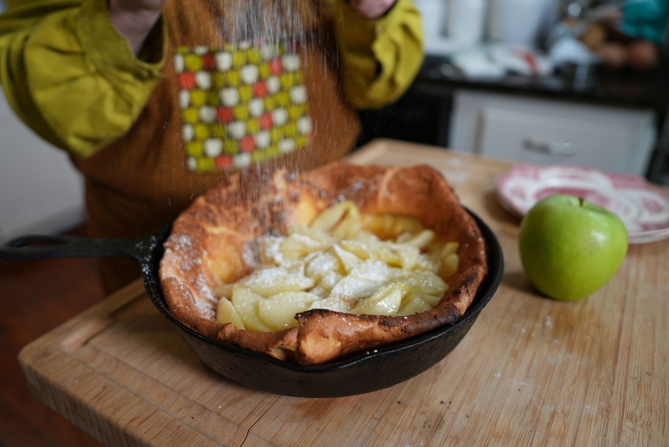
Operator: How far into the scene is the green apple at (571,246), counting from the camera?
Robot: Around 551 mm.
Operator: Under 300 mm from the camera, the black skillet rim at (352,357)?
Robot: No.
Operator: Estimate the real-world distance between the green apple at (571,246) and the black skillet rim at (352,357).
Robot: Around 227 mm.
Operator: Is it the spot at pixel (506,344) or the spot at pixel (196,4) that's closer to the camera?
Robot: The spot at pixel (506,344).
